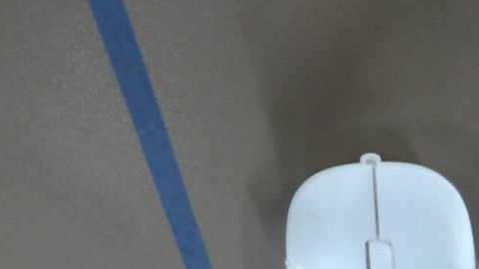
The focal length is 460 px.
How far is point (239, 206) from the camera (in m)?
0.164
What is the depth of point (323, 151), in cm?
15.2
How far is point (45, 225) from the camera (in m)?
0.173
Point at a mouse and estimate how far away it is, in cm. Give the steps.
Pixel: (379, 234)
Endpoints: (286, 235), (472, 235)
Size in pixels = 472 - 286 = 186 px
Actual size: about 5.7 cm
Depth = focal length * actual size / size in pixels = 460 * 5.7 / 186 = 14.1 cm
